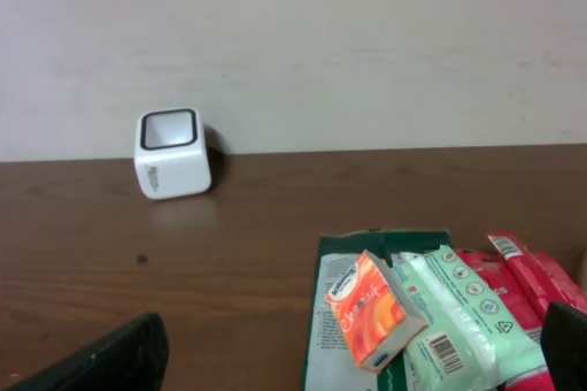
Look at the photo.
Q: Give an estimate of the distance between the mint pack at x=460, y=316 and the orange tissue pack at x=373, y=309. Give it in cm.
A: 6.2 cm
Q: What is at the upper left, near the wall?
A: It is a small white cube-shaped object with a dark-rimmed square on top.
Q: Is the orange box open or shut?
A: Shut
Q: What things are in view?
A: White cube, orange box, pale green pack, red packs, dark green item, wooden surface
Q: Any idea how wide the orange tissue pack at x=373, y=309 is, in cm?
A: 5.3 cm
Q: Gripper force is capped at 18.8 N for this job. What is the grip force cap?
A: The grip force is capped at 18.8 N.
